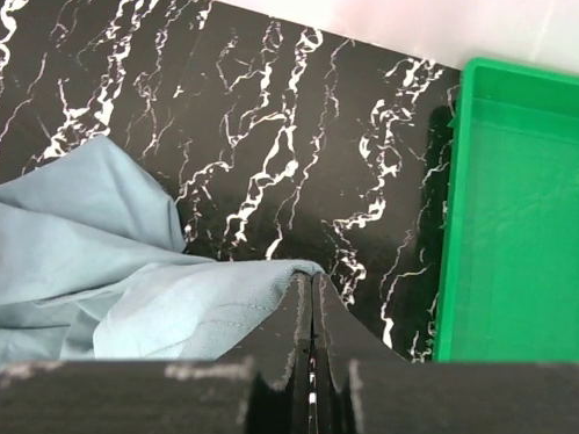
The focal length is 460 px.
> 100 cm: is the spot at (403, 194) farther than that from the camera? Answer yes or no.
no
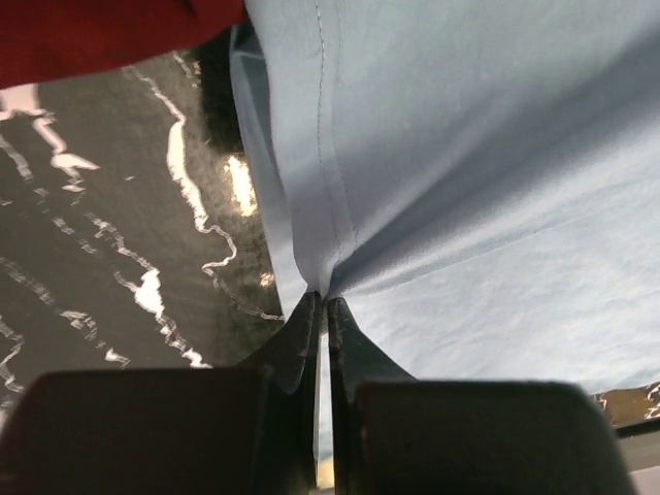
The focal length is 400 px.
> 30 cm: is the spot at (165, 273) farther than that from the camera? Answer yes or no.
no
